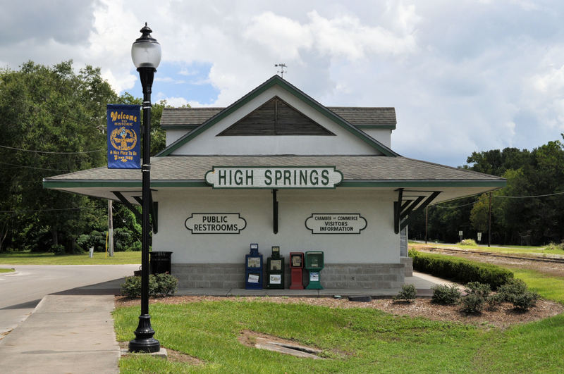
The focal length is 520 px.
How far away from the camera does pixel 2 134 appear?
49.7 metres

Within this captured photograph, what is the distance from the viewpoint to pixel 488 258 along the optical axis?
39188 mm

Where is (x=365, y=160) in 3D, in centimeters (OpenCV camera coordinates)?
(292, -91, 1838)

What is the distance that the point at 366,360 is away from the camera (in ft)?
33.4

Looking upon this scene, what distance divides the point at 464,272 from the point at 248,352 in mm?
12340

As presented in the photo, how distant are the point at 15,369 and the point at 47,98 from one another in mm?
51010

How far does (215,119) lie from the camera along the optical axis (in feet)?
62.1

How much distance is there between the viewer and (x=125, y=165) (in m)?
9.21

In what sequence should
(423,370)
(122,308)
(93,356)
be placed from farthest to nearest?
1. (122,308)
2. (423,370)
3. (93,356)

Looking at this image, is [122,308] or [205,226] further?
[205,226]

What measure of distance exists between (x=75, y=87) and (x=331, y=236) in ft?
166

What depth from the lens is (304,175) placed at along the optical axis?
51.6ft

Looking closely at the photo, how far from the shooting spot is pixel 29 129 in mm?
49094

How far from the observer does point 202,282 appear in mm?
17391

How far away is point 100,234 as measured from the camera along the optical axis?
55.0m

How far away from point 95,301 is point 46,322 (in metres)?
3.32

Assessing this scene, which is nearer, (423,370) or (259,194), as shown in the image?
(423,370)

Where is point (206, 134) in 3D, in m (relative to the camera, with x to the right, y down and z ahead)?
(-2.75, -1.91, 19.23)

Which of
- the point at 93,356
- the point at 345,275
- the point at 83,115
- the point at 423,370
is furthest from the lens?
the point at 83,115

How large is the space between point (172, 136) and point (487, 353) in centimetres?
1552

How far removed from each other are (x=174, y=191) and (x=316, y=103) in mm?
5878

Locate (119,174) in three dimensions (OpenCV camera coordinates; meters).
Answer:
(-5.07, -0.40, 16.39)

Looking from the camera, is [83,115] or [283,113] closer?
[283,113]
